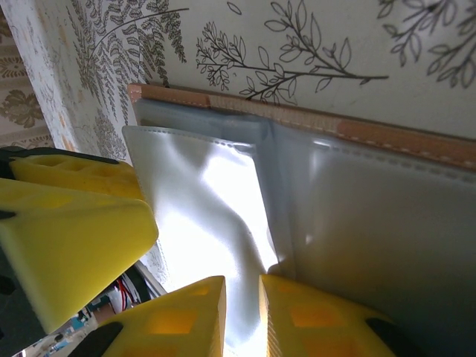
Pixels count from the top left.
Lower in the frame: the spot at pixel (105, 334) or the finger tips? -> The spot at pixel (105, 334)
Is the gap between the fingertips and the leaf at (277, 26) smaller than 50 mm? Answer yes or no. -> No
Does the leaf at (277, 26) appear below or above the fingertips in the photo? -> Above
